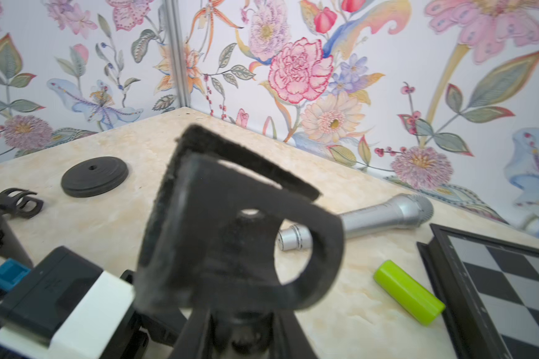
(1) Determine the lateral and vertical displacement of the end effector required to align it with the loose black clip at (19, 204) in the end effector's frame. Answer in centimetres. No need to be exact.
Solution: left: 36 centimetres, down: 10 centimetres
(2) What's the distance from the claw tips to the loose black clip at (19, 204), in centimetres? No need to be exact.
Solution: 43 centimetres
